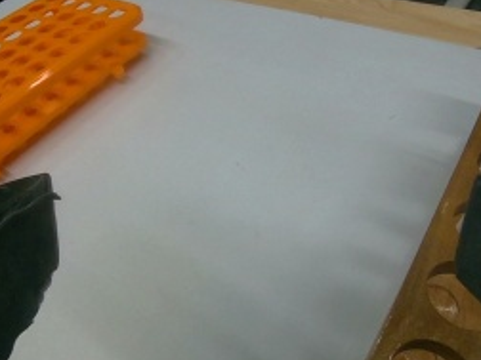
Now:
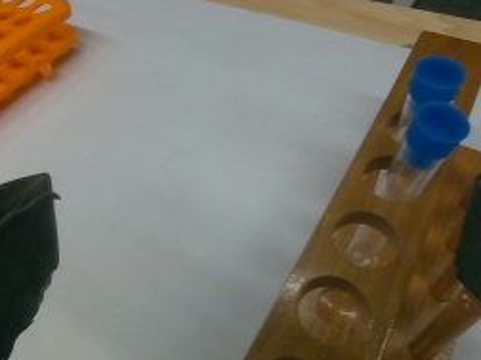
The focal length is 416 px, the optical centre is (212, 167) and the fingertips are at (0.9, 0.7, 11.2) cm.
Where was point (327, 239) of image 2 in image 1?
[449, 224]
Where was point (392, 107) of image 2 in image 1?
out of view
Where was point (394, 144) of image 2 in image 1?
out of view
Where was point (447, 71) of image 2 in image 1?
out of view
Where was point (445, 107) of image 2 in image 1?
out of view
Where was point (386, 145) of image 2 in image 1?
out of view
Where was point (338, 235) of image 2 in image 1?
[458, 222]
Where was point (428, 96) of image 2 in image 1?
out of view
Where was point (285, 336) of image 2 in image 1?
[418, 317]
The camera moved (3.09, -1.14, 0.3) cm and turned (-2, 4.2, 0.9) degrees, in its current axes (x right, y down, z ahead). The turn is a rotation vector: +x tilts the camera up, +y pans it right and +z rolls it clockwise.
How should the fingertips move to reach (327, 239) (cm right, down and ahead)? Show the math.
Same point in image 1: (449, 224)
Lens distortion: small
Without the rotation = (449, 224) rotated by (2, -4.2, -0.9) degrees = (410, 204)
Disparity in x = 410 - 327 = 83 px
Pixels from centre = 410 - 212 = 198 px
Depth = (focal length * move right - pixels from centre * move ahead) / disparity = (416 * 3.09 - 198 * 0.3) / 83 = (1285.44 - 59.4) / 83 = 1226.04 / 83 = 14.8 cm
Right of the camera = (x - centre x) * depth / focal length = (327 - 212) * 14.8 / 416 = 4.1 cm
Down from the camera = (y - centre y) * depth / focal length = (239 - 167) * 14.8 / 416 = 2.6 cm
From the fingertips = (right, down, depth) - fingertips = (4.1, 2.6, 14.8) - (0.9, 0.7, 11.2) = (3.2, 1.9, 3.6) cm
Would closing now pinch that exact spot? no
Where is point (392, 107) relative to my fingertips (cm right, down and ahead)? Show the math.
Same point in image 1: out of view, so can't triangulate
Estimated depth ≈ 18.5 cm
Right of the camera = (x - centre x) * depth / focal length = (392 - 212) * 18.5 / 416 = 8.0 cm
Down from the camera = (y - centre y) * depth / focal length = (107 - 167) * 18.5 / 416 = -2.7 cm
From the fingertips = (right, down, depth) - fingertips = (8.0, -2.7, 18.5) - (0.9, 0.7, 11.2) = (7.1, -3.4, 7.3) cm
Would closing now pinch that exact spot? no
